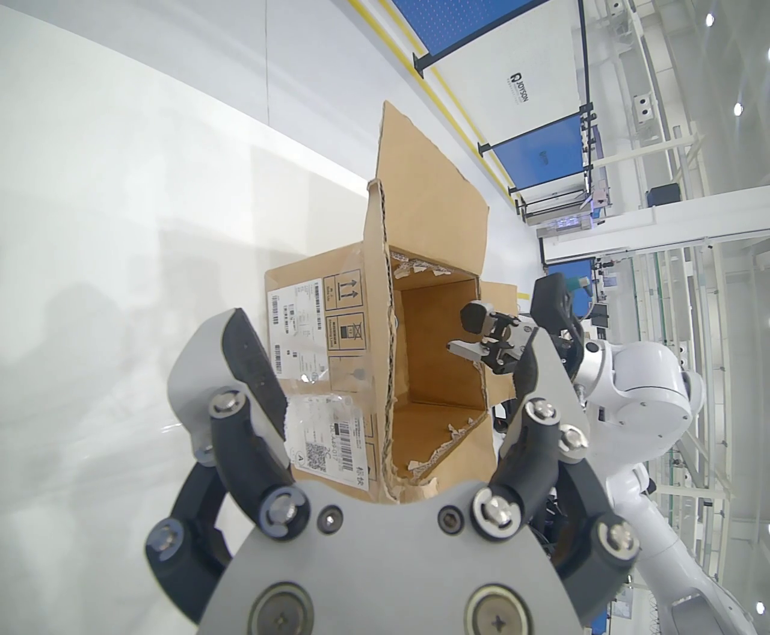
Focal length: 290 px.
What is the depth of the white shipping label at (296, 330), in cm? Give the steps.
Physical span: about 9.9 cm
Opposite edges: (294, 285), (300, 380)
Apparent span = sqrt((300 - 294)^2 + (380 - 285)^2) = 95 px
Distance = focal length * physical span / apparent span = 290 * 9.9 / 95 = 30.2 cm
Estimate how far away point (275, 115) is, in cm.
107.3
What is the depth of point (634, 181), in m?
4.542
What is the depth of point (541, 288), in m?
0.315
